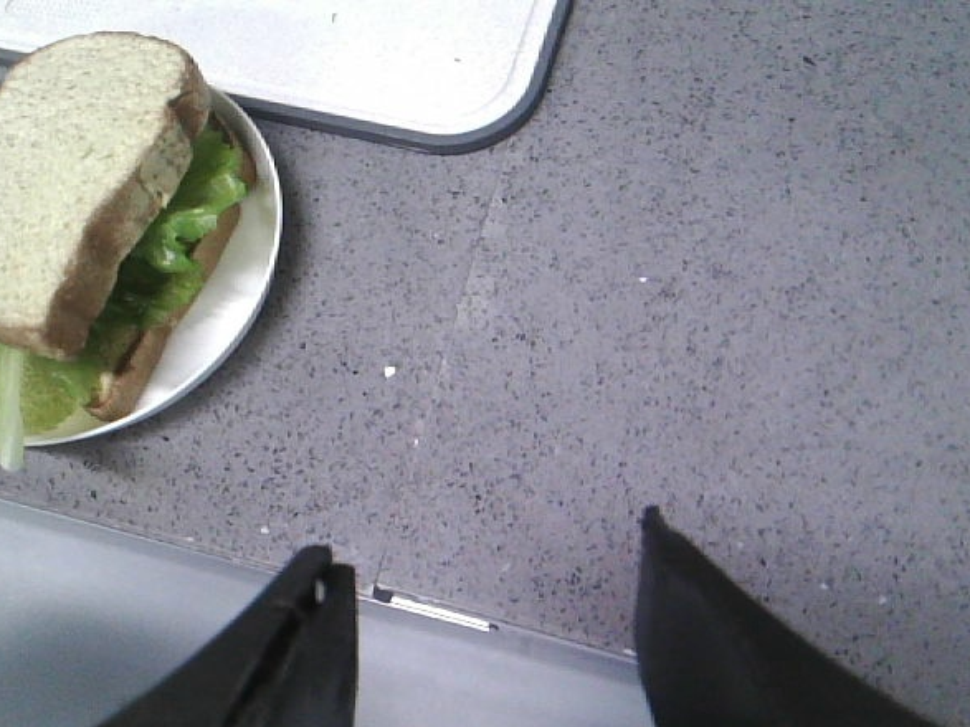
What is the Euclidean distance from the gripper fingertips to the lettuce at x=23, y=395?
24.8 cm
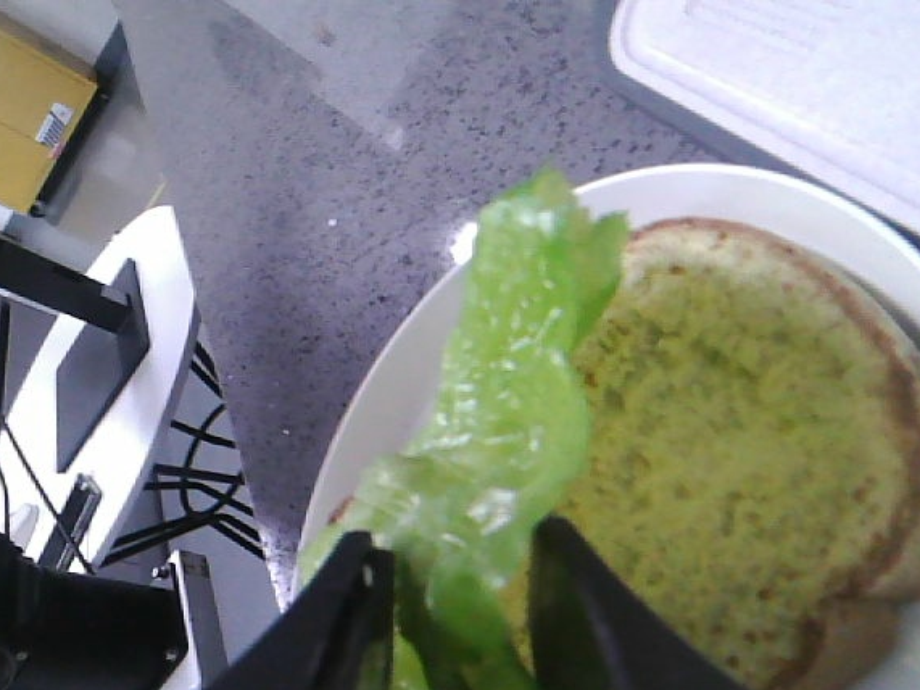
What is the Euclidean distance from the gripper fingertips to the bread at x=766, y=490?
6.0 cm
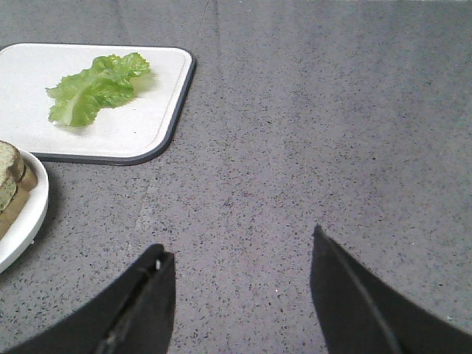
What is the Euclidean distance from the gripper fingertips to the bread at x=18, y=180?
30.9 cm
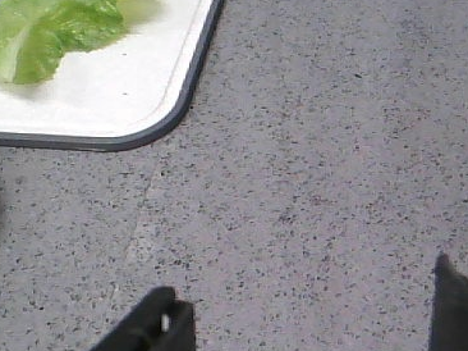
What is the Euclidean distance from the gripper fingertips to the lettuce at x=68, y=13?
40.8 cm
